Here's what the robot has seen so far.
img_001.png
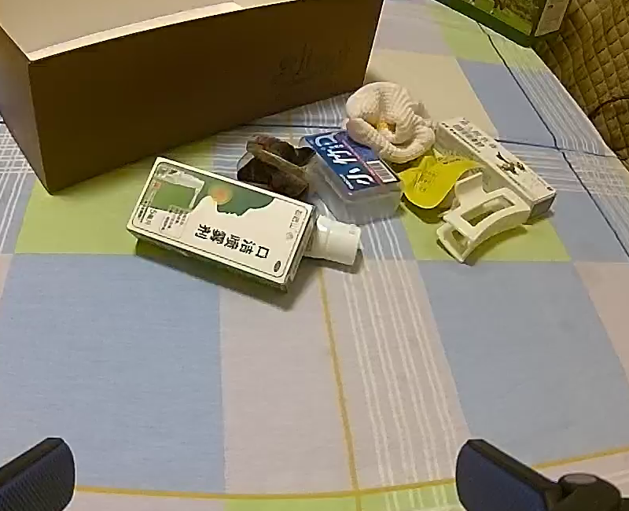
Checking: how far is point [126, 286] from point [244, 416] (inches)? Approx. 4.8 in.
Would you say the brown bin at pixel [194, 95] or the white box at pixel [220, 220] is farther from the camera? The brown bin.
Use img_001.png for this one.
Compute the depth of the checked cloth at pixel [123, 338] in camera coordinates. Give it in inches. Approx. 13.5 in.
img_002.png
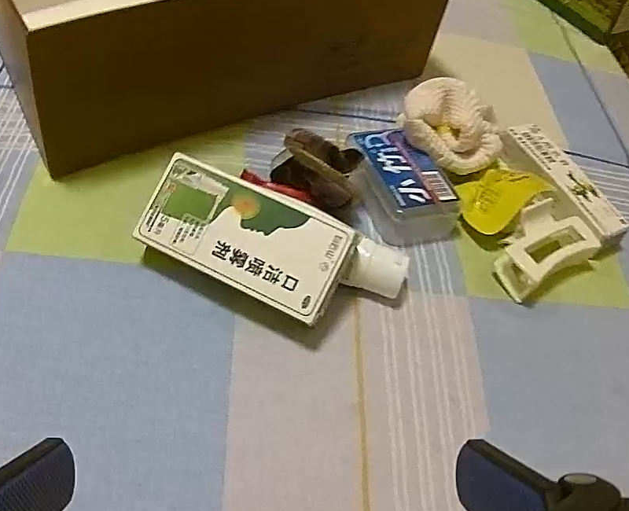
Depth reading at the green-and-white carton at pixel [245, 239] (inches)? Approx. 12.4 in.
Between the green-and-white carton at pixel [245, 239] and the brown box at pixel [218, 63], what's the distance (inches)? Approx. 5.5 in.
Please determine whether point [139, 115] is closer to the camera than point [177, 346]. No.
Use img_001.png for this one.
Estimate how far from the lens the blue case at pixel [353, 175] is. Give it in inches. Approx. 17.6 in.
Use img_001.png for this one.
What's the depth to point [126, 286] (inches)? Approx. 14.7 in.
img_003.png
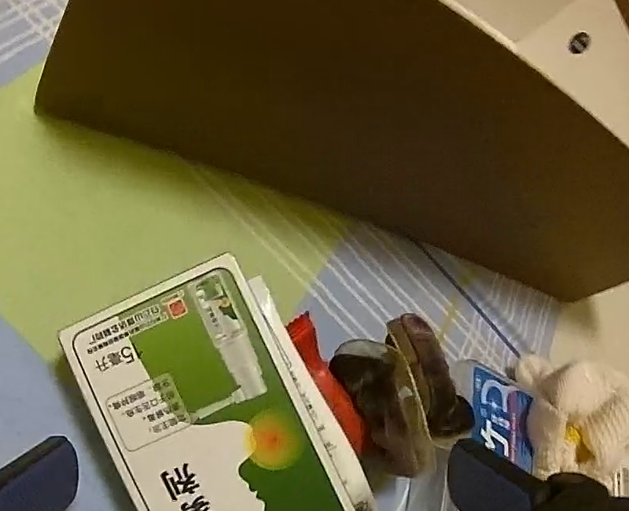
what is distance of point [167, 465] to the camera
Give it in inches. Approx. 5.8 in.
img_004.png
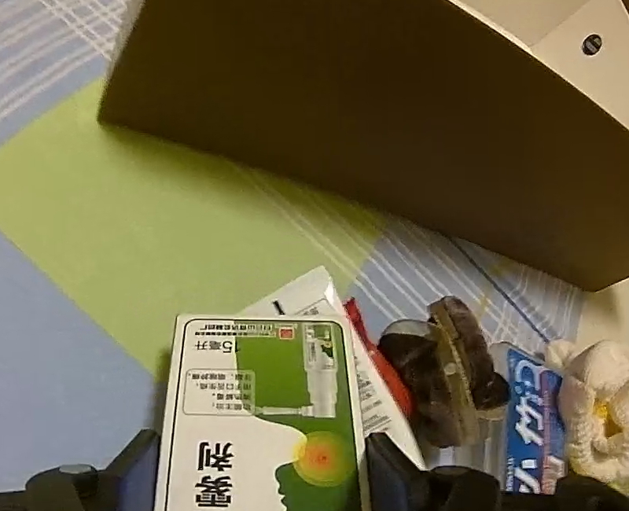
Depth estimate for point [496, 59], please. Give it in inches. Approx. 7.7 in.
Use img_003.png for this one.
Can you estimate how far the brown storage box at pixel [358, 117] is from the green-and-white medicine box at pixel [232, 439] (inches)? Approx. 4.8 in.
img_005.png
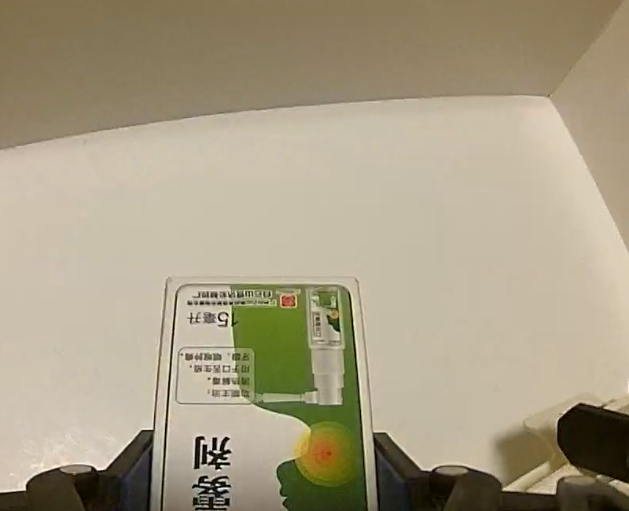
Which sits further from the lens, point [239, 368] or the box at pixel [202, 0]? The box at pixel [202, 0].
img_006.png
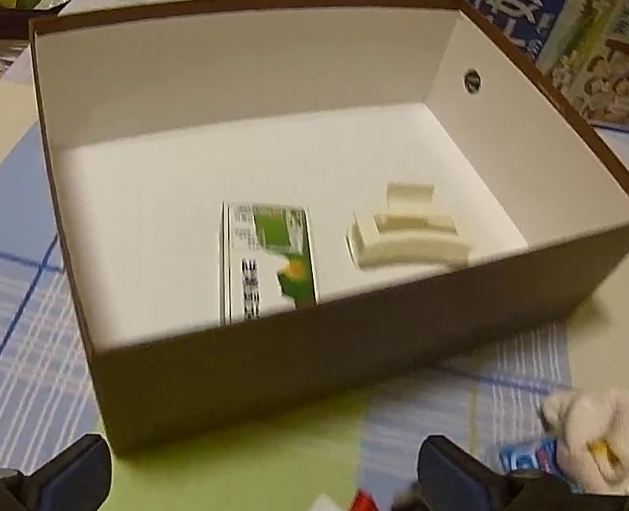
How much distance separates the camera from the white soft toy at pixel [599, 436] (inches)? Approx. 11.6 in.
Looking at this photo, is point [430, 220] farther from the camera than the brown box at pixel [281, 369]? Yes.
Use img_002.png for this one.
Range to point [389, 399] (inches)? Approx. 12.3 in.
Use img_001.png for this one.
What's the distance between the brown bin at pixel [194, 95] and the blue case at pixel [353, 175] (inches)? Approx. 5.7 in.
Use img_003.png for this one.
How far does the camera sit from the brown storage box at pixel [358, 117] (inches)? Approx. 8.2 in.
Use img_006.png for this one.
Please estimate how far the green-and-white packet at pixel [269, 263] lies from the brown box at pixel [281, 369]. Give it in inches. Approx. 3.6 in.
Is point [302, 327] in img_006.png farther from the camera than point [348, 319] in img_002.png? No.
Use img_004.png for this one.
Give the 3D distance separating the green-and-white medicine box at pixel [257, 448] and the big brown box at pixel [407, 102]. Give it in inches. Approx. 5.7 in.
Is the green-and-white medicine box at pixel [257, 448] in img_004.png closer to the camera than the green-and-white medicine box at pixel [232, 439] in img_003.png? Yes.
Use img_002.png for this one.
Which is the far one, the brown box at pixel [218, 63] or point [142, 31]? The brown box at pixel [218, 63].
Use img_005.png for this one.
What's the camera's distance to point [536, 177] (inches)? Approx. 11.3 in.
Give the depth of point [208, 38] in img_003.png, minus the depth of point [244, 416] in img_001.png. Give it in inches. -5.8 in.
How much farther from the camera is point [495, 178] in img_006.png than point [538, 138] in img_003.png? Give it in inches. 10.2 in.
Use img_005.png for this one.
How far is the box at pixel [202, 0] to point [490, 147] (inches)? Approx. 6.5 in.
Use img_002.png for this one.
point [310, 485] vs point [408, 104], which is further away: Point [408, 104].
